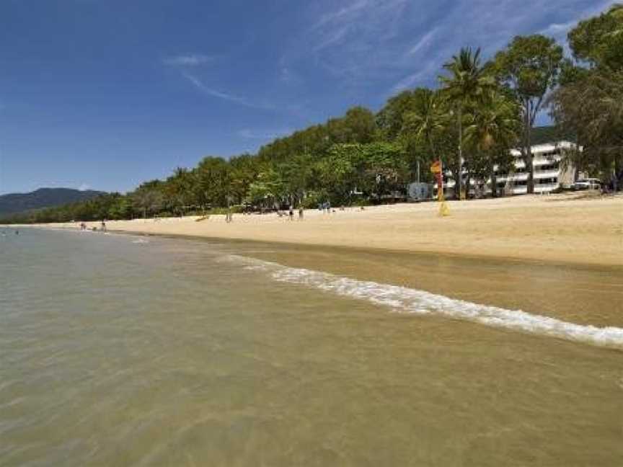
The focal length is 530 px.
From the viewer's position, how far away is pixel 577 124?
131ft

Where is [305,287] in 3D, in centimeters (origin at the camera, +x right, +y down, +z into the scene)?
(-17, 149, 1461)

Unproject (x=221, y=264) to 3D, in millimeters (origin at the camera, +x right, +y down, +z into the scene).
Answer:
(-3761, 1304, 22141)

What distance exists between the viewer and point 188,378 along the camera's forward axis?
259 inches

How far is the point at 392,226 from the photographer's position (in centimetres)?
3634

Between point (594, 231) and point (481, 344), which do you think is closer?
point (481, 344)

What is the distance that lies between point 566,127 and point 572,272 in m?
28.7

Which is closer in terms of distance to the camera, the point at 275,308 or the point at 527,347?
the point at 527,347

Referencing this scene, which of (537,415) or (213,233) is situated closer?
(537,415)

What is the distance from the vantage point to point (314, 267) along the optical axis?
67.4ft

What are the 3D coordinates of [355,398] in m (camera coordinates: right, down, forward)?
(0.48, 1.79, 5.80)

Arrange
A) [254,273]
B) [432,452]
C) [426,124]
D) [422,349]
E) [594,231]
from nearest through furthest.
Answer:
[432,452]
[422,349]
[254,273]
[594,231]
[426,124]

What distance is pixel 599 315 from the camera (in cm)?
992

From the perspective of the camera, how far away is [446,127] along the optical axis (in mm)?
70688

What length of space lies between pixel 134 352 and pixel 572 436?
5.80m

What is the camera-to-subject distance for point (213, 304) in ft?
39.3

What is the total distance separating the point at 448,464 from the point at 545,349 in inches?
161

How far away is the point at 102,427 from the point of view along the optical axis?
16.8 feet

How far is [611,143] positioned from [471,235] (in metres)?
17.5

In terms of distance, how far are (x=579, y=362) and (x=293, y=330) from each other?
4451mm

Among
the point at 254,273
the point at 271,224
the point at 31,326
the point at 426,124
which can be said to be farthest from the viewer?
the point at 426,124

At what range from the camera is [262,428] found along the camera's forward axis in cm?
503

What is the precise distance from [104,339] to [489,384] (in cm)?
592
